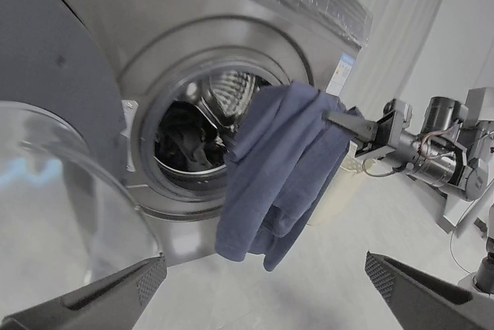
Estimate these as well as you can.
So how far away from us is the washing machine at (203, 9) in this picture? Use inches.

9.8

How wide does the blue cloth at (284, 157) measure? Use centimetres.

15.2

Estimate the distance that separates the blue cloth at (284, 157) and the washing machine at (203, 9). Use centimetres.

23.3

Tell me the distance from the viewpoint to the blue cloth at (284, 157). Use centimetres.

28.6

